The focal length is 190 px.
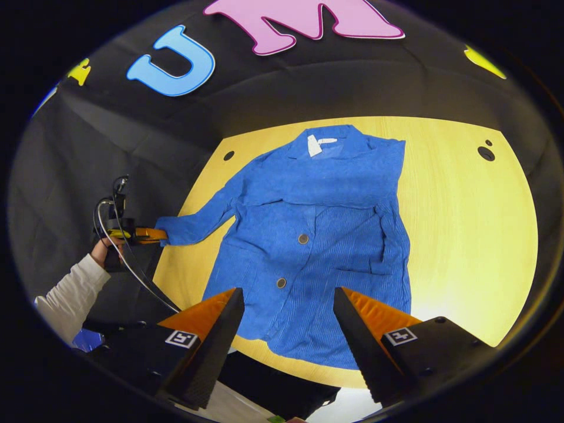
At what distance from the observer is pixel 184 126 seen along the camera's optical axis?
0.680m

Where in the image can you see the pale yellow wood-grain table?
[466,235]

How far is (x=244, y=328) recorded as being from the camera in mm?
328

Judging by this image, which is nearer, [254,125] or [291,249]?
[291,249]

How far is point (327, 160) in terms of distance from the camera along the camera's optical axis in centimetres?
45.3

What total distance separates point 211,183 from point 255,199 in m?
0.277

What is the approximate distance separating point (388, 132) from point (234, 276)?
0.585 meters

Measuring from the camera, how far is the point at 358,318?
0.092 m

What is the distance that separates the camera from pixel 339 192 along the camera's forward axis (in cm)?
38.6

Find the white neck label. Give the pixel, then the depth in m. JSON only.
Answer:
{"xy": [314, 144], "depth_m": 0.507}

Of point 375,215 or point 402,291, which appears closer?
point 402,291

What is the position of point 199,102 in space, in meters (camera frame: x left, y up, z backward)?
(0.290, 0.442, -0.514)

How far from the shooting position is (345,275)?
11.67 inches

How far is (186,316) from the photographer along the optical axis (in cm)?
8.9

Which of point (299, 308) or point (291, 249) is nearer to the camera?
point (299, 308)

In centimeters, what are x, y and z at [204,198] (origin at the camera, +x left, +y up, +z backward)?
(29.0, 5.7, -65.9)

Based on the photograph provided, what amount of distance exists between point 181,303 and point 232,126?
0.765 metres

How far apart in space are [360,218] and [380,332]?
29.0cm

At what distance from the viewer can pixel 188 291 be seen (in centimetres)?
47.6
